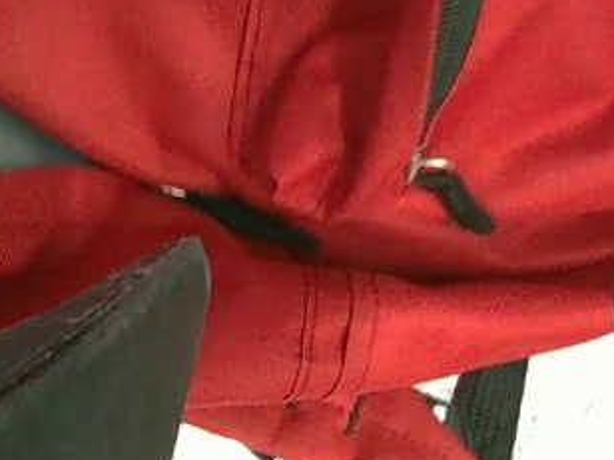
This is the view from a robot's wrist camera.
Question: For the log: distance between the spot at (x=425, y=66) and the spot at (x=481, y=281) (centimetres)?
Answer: Measured point to point, the spot at (x=425, y=66) and the spot at (x=481, y=281) are 8.7 cm apart.

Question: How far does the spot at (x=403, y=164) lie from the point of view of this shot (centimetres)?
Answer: The depth at the spot at (x=403, y=164) is 21.1 cm.

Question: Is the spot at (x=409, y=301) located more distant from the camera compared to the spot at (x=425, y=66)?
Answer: Yes.

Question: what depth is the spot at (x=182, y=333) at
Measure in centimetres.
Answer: The z-distance from the camera to the spot at (x=182, y=333) is 14.3 cm.

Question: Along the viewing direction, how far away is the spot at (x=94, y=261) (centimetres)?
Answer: Relative to the camera, the spot at (x=94, y=261) sits at a depth of 23.2 cm.

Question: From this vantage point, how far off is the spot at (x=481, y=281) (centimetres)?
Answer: The spot at (x=481, y=281) sits 26.2 cm from the camera.

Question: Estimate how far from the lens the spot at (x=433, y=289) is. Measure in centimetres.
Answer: The spot at (x=433, y=289) has a depth from the camera of 24.5 cm.

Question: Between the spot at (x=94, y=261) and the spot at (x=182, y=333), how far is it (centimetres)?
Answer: The vector from the spot at (x=182, y=333) to the spot at (x=94, y=261) has a length of 9.6 cm.

